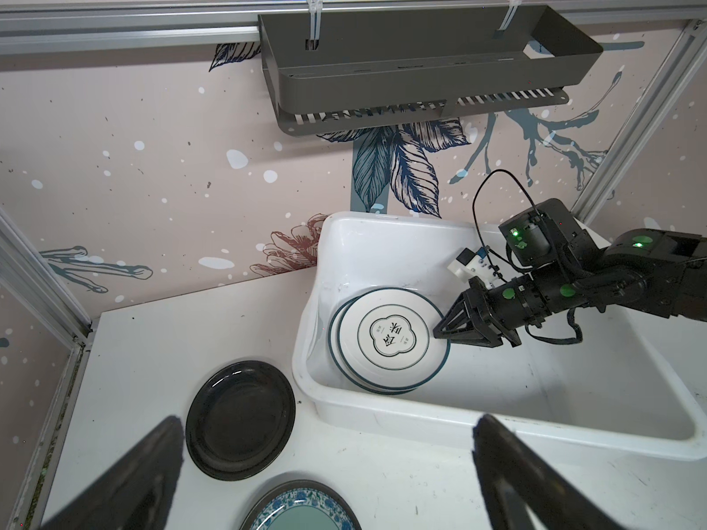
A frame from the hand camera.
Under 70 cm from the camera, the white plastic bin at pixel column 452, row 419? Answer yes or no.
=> yes
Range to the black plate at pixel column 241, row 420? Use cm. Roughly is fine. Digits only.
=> 42
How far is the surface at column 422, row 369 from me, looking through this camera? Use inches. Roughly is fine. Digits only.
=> 19
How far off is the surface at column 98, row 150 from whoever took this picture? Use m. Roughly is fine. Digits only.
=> 0.38
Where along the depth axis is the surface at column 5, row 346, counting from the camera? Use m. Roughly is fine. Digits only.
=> 0.39
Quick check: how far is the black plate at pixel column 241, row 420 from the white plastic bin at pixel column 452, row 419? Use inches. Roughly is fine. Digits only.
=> 11
